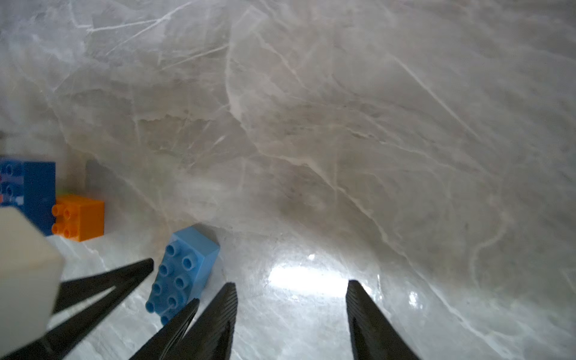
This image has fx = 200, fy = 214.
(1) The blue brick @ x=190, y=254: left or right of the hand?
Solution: left
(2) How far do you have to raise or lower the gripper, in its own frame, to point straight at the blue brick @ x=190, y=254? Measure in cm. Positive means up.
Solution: -2.1
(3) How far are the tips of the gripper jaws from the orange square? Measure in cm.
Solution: 20.2
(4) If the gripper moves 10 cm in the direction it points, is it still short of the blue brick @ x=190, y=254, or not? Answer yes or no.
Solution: No
